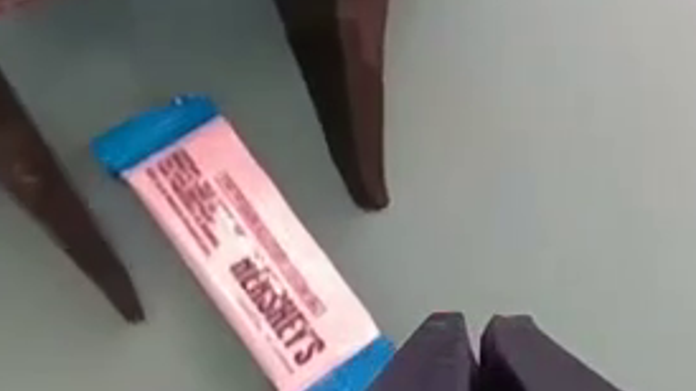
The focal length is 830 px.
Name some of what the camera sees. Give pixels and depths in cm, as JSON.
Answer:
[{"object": "bar", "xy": [250, 270], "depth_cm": 21.1}]

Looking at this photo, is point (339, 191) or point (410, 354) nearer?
point (410, 354)

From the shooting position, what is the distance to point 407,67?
9.55 inches

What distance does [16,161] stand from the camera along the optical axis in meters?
0.180

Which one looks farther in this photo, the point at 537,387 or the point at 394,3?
the point at 394,3

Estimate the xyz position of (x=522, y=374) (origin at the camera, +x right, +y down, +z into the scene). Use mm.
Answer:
(18, 19, 84)

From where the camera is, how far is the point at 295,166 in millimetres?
227

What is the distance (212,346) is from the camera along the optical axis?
0.209m

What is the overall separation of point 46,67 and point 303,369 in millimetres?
101

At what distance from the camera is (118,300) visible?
0.200 meters

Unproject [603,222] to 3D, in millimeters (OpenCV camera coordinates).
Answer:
(76, 8, 242)

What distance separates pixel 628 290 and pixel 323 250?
0.090 meters

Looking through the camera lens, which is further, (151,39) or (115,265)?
(151,39)

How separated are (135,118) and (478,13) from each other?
0.106 metres

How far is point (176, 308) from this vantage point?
0.210m

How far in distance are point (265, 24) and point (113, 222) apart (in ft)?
0.228

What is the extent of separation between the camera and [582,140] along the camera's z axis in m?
0.248

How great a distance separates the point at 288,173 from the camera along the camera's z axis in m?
0.226
